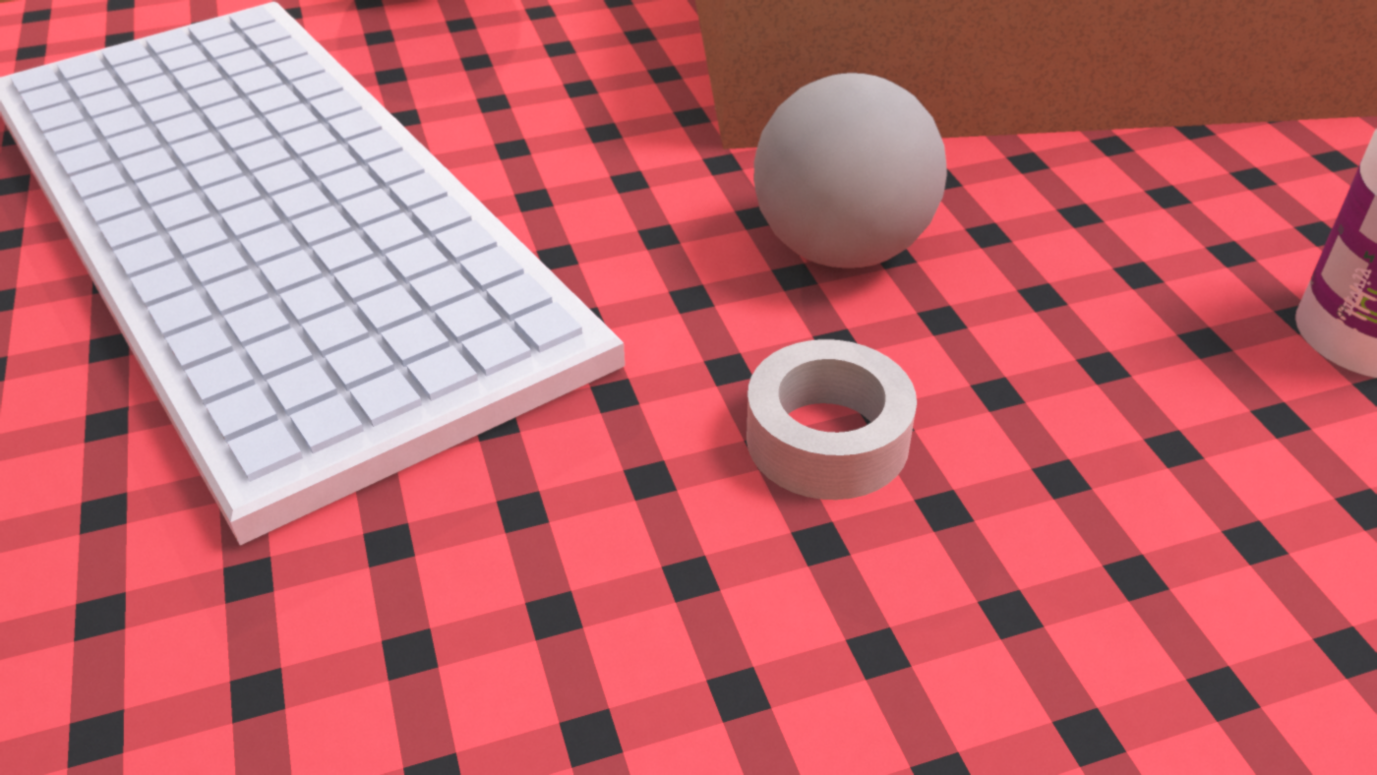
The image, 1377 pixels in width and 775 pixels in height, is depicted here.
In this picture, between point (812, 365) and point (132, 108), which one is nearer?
point (812, 365)

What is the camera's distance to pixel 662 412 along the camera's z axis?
38.3 centimetres

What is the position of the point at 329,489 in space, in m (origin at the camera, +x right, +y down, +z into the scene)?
(-0.104, 0.030, 0.350)

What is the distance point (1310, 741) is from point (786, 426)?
0.510 feet

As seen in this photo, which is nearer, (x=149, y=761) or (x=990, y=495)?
(x=149, y=761)

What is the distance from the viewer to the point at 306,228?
1.406 feet

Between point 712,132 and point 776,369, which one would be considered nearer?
point 776,369

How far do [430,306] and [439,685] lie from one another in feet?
0.445

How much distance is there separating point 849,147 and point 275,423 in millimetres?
197

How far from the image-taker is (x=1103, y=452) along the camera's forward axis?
0.368 m

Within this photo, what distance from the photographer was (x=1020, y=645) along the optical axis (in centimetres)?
31.8

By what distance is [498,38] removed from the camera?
56.8cm

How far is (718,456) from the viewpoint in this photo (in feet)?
1.209

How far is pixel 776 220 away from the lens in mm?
412

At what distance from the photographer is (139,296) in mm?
406

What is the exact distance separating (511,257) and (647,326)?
52 mm

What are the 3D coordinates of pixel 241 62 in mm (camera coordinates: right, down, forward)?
(-192, -139, 518)
